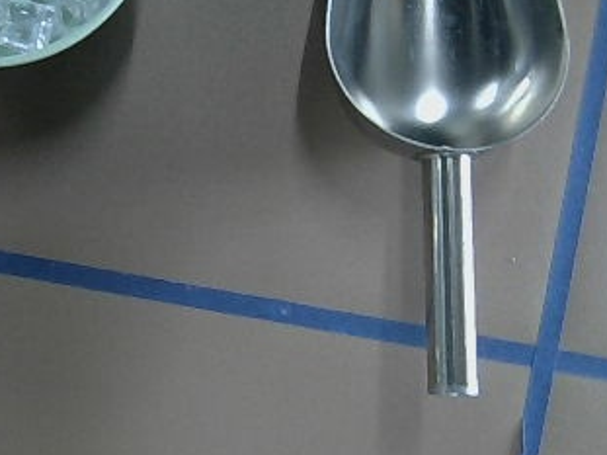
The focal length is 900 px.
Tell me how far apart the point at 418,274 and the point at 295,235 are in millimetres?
57

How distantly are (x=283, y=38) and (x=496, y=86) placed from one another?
0.303ft

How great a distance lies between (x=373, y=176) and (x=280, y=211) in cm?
4.4

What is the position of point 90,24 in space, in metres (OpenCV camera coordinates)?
(-0.079, -0.076, 0.332)

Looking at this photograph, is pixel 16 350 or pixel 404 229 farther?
pixel 404 229

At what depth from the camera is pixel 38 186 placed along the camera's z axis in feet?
1.247

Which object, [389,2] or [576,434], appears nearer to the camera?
[389,2]

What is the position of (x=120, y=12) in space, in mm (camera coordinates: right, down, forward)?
(-80, -94, 390)

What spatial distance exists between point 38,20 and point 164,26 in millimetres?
69

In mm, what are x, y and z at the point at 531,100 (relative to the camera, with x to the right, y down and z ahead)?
(91, -51, 378)

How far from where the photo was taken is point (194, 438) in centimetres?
38.8

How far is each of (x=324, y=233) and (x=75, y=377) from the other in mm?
126

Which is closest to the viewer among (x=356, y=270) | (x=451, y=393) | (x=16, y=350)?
(x=451, y=393)

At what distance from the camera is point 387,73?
38.0cm

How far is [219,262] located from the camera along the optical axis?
15.44 inches

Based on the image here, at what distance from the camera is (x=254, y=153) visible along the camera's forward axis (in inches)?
15.60

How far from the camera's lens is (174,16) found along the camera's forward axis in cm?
39.2

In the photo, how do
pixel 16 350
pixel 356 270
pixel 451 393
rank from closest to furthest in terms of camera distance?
pixel 451 393 → pixel 16 350 → pixel 356 270

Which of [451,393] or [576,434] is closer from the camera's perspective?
[451,393]

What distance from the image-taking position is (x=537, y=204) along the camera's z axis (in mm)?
417

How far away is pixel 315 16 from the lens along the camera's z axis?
403 millimetres

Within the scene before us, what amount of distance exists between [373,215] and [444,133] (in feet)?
0.169

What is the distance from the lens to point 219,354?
0.391m
